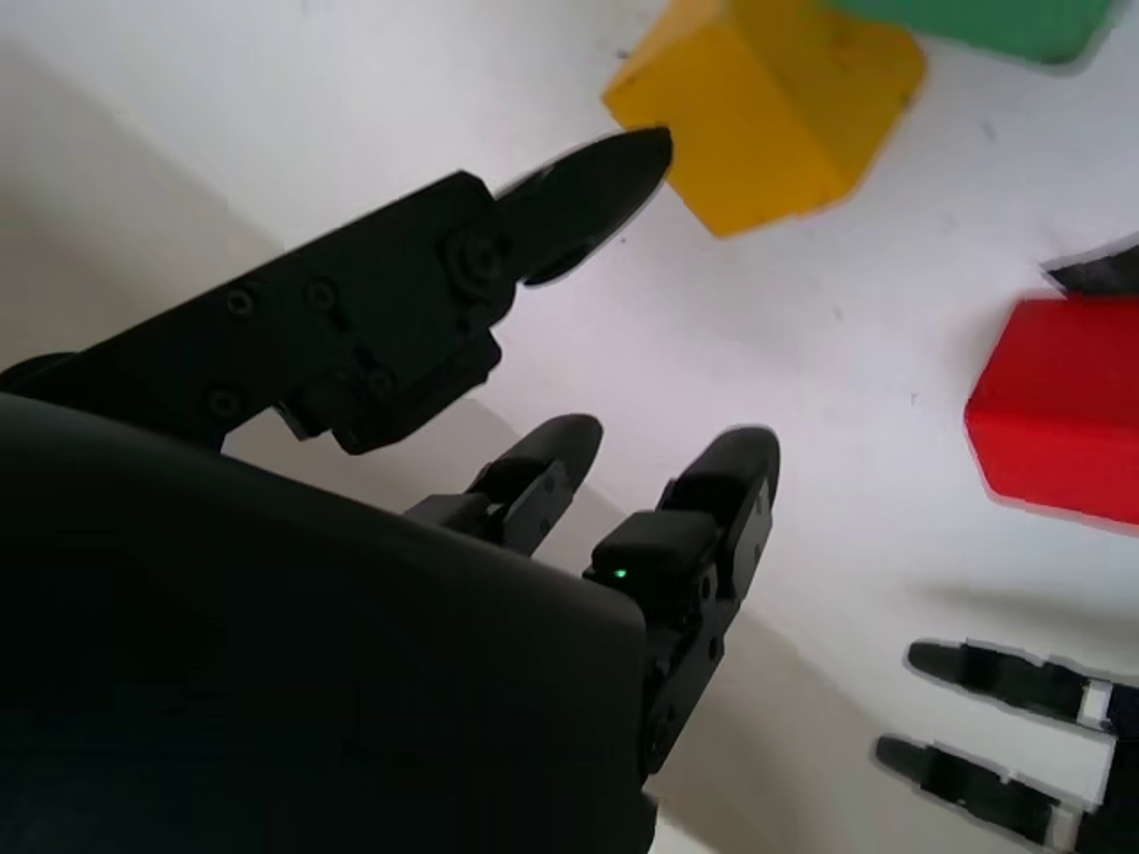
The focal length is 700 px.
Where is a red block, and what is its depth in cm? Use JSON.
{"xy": [1070, 410], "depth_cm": 17.5}
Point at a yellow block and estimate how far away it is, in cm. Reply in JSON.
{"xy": [764, 107], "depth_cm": 14.5}
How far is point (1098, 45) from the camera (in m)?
0.14
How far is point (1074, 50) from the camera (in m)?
0.10
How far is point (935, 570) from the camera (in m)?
0.42
